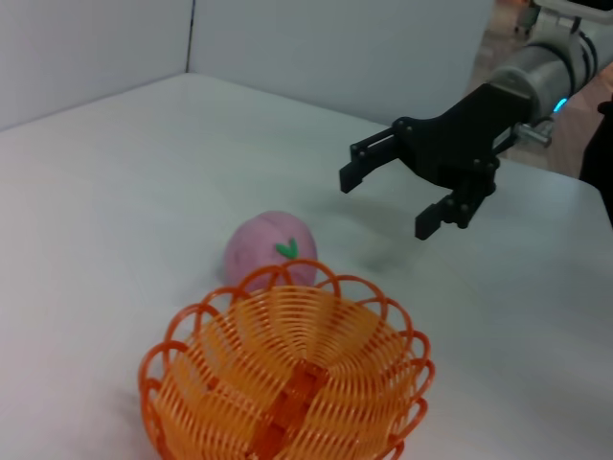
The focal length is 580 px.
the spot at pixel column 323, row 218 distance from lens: 49.2 centimeters
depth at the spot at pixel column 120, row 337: 32.0 centimeters
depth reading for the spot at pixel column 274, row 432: 25.7 centimeters
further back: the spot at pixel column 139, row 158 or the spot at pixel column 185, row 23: the spot at pixel column 185, row 23
